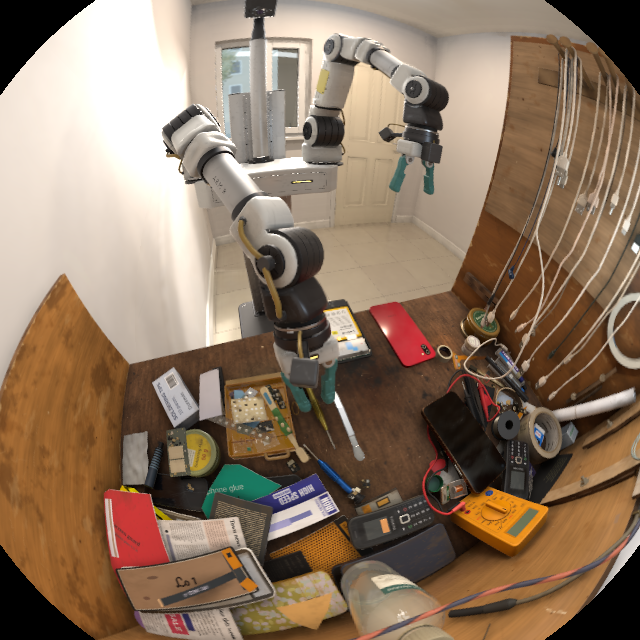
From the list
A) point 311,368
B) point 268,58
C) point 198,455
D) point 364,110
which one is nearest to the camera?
point 311,368

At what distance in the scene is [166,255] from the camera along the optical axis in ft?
2.647

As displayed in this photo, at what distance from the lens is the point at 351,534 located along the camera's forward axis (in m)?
0.196

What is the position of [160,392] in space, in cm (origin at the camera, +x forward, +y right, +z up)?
(31.0, -25.9, -11.8)

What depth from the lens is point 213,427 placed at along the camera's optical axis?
0.306 metres

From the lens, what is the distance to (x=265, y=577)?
0.135 m

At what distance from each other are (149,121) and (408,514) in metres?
1.347

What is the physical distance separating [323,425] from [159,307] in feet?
2.282

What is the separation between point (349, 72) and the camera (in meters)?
0.358

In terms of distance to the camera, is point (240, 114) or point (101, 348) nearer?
point (101, 348)

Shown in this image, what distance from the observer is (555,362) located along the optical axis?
0.282 metres

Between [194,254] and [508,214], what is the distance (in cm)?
153.4

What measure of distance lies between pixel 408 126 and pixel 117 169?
0.729 meters

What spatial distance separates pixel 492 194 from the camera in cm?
34.0

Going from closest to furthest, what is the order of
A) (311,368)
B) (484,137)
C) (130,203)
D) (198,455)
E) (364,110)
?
1. (311,368)
2. (198,455)
3. (130,203)
4. (484,137)
5. (364,110)

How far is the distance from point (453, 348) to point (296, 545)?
43.4 centimetres

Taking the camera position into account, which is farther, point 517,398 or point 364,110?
point 364,110

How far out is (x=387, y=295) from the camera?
171.3 cm

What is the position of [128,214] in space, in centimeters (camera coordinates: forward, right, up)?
(48.2, -56.5, 31.1)

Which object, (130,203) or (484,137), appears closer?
(130,203)

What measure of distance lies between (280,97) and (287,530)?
1051 millimetres

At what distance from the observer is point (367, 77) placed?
1.372m

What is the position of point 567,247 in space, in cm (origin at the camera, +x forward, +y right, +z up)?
(22.1, 41.1, 12.0)
